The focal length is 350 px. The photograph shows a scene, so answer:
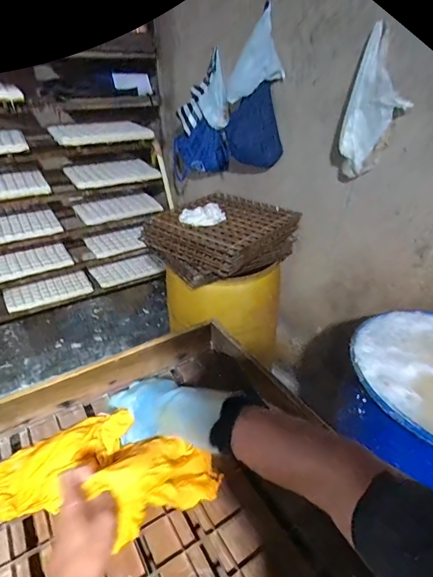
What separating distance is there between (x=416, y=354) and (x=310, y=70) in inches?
40.76

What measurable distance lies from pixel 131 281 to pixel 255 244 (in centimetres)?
132.5

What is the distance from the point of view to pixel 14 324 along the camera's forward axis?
2.479 m

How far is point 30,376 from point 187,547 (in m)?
1.927

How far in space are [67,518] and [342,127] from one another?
128.6 centimetres

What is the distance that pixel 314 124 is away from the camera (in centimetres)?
133.9

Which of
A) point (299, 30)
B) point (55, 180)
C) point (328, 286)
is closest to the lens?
point (299, 30)

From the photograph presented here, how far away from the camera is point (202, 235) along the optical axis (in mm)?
1445

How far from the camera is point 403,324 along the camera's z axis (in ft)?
3.577

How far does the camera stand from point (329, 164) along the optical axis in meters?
1.334

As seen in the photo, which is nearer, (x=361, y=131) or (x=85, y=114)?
(x=361, y=131)

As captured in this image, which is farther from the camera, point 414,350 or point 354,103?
point 354,103

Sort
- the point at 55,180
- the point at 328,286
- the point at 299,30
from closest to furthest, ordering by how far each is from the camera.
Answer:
1. the point at 299,30
2. the point at 328,286
3. the point at 55,180

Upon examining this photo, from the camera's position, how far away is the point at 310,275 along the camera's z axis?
1.707m

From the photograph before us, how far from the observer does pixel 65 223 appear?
2401 mm

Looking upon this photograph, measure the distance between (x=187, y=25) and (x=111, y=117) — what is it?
68.0cm

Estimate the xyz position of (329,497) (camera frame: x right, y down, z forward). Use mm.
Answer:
(123, 226, 384)

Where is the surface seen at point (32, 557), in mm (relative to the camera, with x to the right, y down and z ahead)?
(-261, 383, 505)

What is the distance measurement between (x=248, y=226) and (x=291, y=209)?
0.262m

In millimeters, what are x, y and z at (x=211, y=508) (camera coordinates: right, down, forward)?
(-7, 345, 556)

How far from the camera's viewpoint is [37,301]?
2.290 meters

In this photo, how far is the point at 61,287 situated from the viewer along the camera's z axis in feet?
7.645

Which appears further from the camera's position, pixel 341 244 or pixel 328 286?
pixel 328 286
